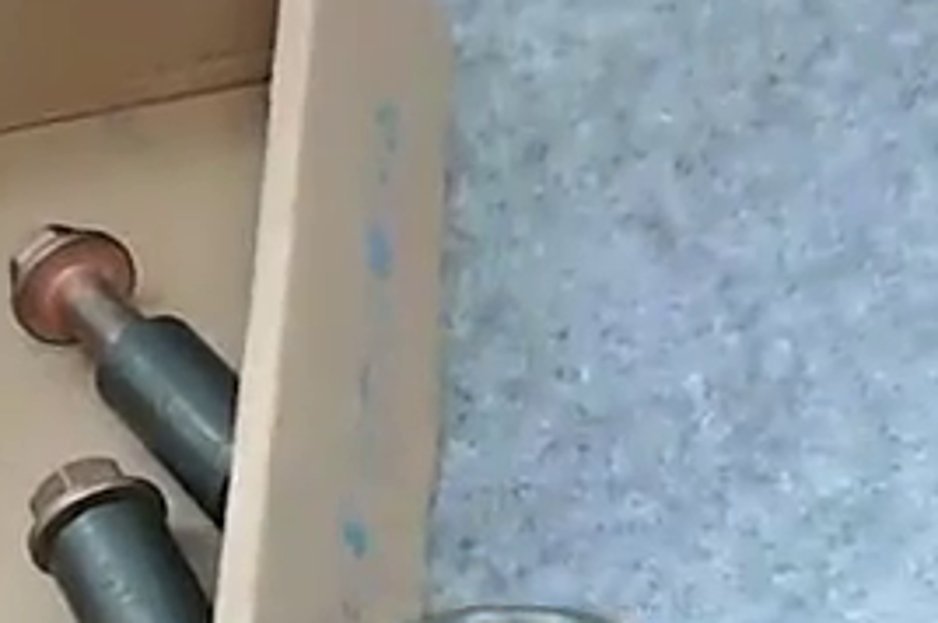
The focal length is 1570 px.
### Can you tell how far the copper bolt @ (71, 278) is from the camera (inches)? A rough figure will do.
Roughly 10 inches.

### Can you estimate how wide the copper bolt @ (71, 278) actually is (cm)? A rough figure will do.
Probably around 2 centimeters.

